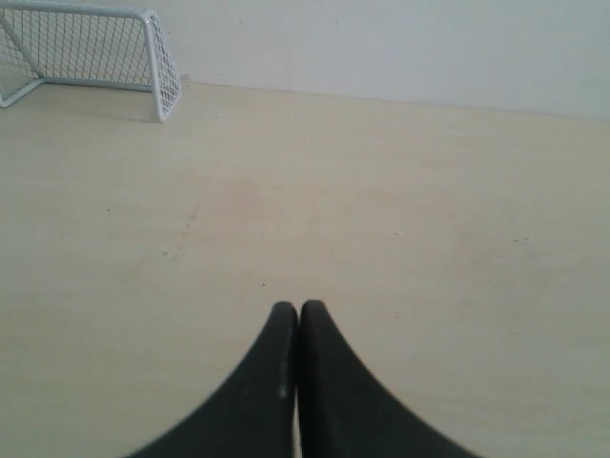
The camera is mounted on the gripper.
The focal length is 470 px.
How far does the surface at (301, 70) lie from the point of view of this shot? 657 millimetres
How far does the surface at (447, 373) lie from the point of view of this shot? 313 millimetres
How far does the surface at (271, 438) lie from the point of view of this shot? 62 millimetres
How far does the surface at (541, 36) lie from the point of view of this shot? 594 millimetres
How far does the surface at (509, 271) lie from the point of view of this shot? 398 millimetres
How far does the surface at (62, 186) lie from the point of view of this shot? 460 millimetres
